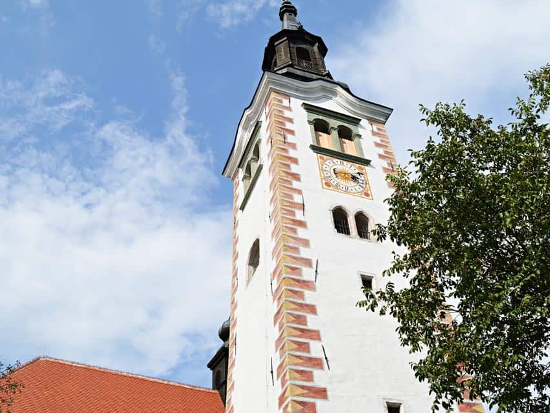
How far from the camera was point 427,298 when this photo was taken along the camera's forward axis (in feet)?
30.7

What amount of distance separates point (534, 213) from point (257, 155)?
12.9m

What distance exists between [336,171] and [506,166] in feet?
27.5

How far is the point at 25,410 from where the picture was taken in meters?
16.8

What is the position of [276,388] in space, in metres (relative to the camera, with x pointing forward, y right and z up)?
(12.06, 0.03, -3.64)

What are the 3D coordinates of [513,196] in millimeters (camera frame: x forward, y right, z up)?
(8260, 3306, 135)

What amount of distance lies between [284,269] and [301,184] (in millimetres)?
3466

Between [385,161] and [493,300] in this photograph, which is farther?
[385,161]

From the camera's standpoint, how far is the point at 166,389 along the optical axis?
20.6 metres

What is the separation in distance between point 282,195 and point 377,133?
596cm

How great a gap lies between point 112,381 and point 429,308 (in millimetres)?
14005

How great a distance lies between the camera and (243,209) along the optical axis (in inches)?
774

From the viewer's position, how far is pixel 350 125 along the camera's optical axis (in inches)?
784

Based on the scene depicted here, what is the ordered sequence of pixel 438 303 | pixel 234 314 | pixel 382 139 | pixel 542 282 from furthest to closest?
pixel 382 139 > pixel 234 314 > pixel 438 303 > pixel 542 282

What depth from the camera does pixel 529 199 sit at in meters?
8.06

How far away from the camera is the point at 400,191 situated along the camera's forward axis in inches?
434

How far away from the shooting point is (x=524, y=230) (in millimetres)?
8277

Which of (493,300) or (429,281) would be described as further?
(429,281)

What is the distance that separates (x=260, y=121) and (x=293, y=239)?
6914 millimetres

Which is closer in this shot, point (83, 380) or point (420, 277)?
point (420, 277)

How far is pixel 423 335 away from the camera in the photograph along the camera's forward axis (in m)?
9.11

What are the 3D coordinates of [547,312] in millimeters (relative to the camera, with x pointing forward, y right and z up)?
(7544, 3451, -1335)

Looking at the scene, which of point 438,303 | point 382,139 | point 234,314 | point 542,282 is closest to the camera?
point 542,282
